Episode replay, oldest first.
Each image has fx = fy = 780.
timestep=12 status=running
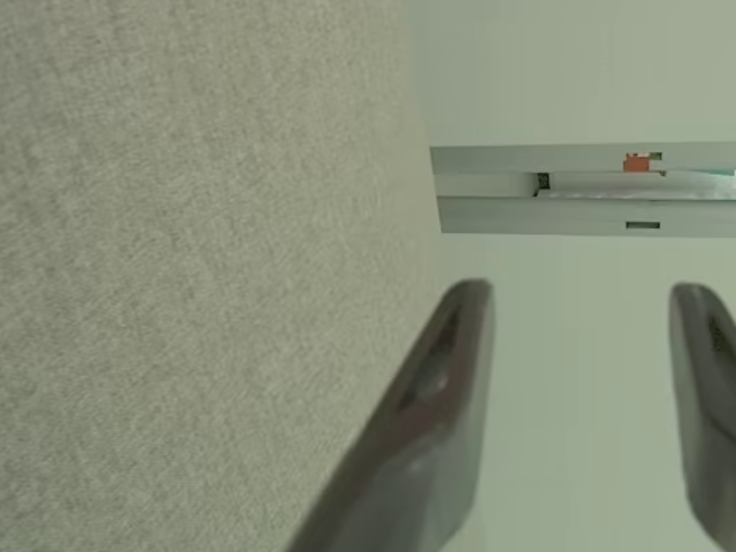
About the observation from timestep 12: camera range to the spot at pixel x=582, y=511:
976 mm
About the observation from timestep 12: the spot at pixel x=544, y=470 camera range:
957 mm
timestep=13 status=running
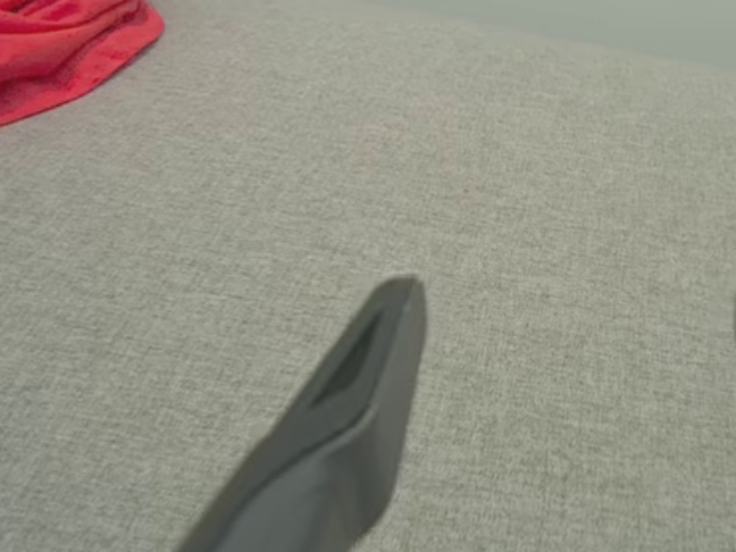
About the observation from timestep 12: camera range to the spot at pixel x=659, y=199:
731 mm
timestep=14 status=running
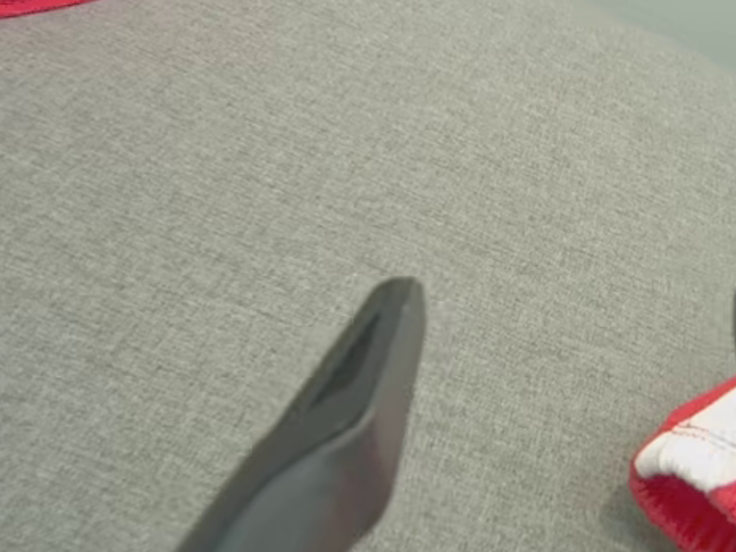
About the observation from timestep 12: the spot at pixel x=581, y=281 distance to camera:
801 mm
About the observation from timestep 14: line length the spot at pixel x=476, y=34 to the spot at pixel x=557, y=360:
174 mm
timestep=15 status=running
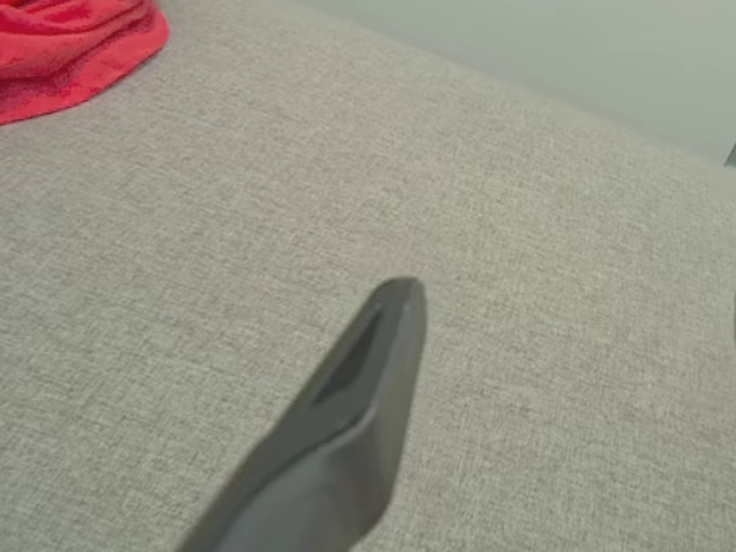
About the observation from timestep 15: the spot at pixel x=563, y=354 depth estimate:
275 mm
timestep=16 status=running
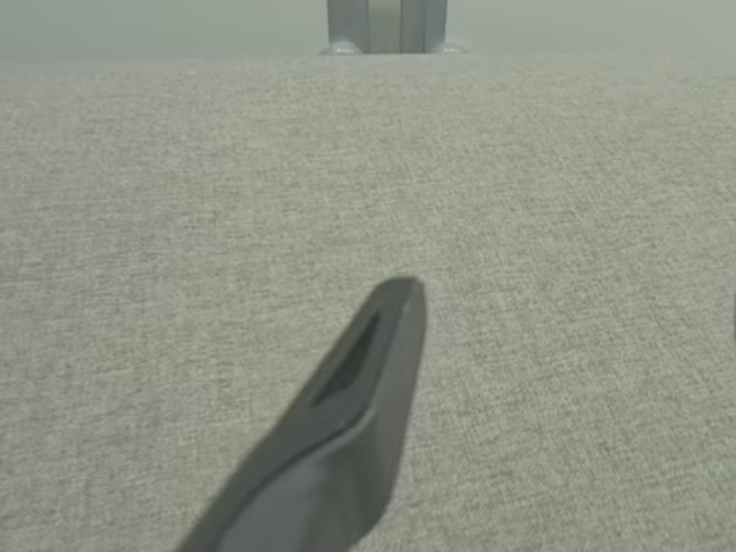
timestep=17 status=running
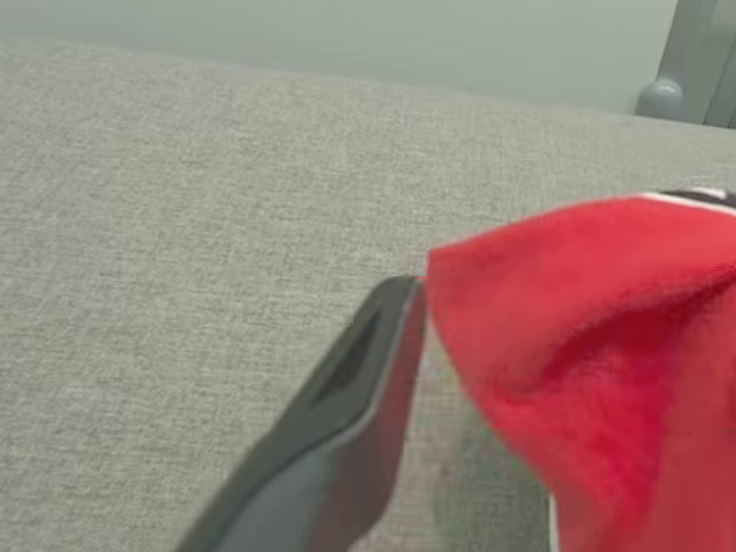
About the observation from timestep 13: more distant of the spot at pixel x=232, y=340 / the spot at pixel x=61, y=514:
the spot at pixel x=232, y=340
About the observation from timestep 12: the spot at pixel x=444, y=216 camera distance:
820 mm
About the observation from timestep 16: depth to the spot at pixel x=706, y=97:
330 mm
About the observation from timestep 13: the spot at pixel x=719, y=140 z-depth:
335 mm
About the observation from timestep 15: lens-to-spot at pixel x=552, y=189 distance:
362 mm
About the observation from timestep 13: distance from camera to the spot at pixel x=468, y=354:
233 mm
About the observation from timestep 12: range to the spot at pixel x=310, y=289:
289 mm
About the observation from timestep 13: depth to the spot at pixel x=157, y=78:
370 mm
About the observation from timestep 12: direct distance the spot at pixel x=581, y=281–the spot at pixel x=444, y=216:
161 mm
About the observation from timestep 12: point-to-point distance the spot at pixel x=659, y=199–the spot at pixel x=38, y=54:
658 mm
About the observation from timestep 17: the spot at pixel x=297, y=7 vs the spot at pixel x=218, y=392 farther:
the spot at pixel x=297, y=7
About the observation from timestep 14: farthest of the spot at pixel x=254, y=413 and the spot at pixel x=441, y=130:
the spot at pixel x=441, y=130
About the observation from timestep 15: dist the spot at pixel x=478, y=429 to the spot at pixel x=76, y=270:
138 mm
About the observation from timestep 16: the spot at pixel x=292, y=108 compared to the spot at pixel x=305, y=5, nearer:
the spot at pixel x=292, y=108
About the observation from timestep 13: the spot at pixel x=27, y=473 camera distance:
214 mm
